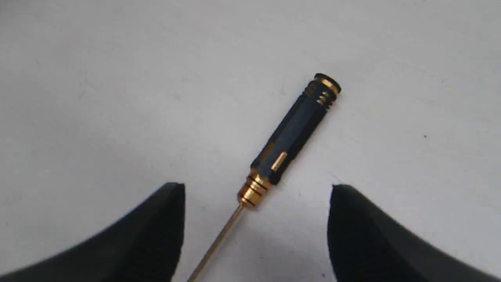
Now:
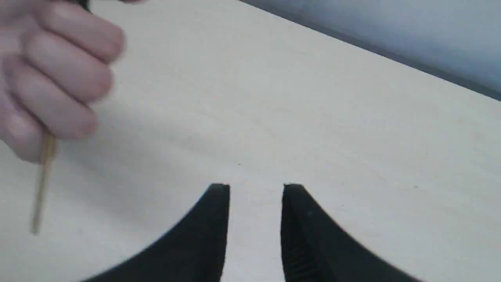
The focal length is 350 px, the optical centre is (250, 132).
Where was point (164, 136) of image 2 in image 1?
out of view
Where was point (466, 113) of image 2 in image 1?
out of view
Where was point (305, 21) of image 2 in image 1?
out of view
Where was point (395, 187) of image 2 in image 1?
out of view
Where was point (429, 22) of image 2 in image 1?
out of view
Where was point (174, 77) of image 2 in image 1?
out of view
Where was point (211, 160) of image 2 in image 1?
out of view
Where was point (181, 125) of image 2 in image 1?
out of view
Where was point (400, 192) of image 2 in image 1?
out of view
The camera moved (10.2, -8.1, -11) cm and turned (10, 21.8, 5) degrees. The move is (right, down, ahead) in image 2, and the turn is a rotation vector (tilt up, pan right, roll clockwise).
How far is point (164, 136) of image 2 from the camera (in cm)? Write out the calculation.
In image 1: out of view, so can't triangulate
Estimated depth ≈ 37.4 cm
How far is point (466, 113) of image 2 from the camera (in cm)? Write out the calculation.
In image 1: out of view, so can't triangulate
Estimated depth ≈ 44.9 cm
